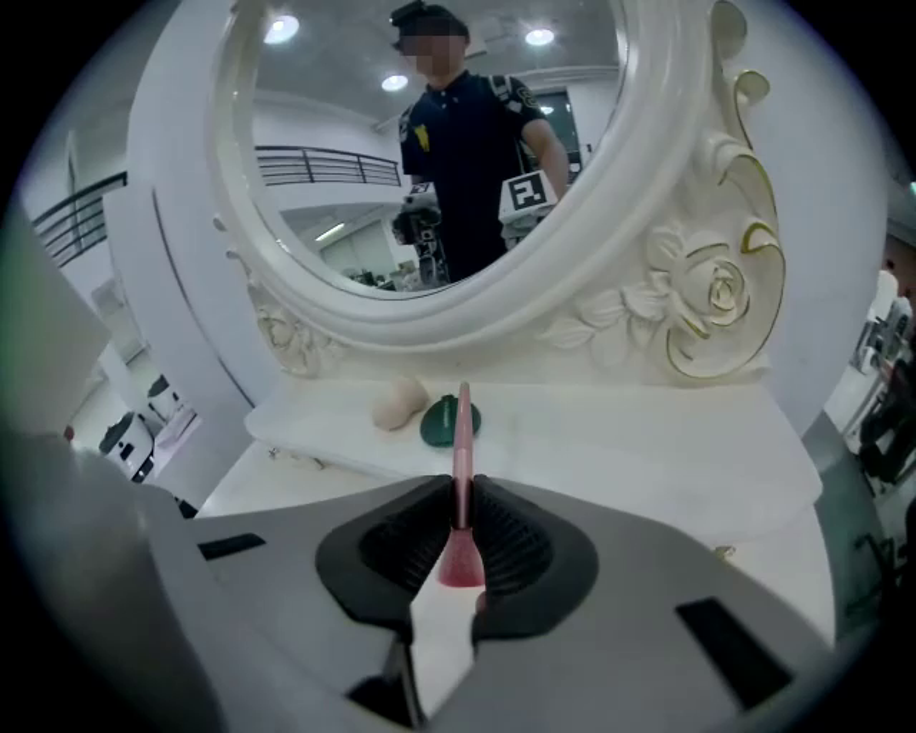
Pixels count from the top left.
Based on the photo, the length of the beige sponge at <401, 401> is estimated at 57 mm.
Of the beige sponge at <401, 401> and the thin pink makeup brush at <460, 437>, nearest the camera position is the thin pink makeup brush.
The real width of the beige sponge at <401, 401> is roughly 33 mm.
The direct distance between the thin pink makeup brush at <460, 437> and the low raised ledge at <646, 445> works out to 136 mm.
Along the camera's viewing axis, the low raised ledge at <646, 445> is 126 mm out.
